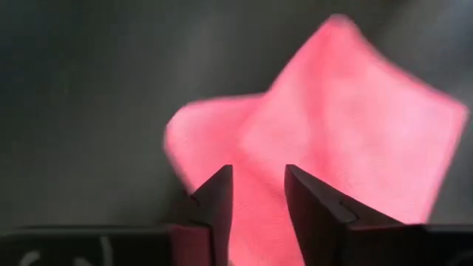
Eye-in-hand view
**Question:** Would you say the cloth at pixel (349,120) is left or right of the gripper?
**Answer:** Right, judging by the image.

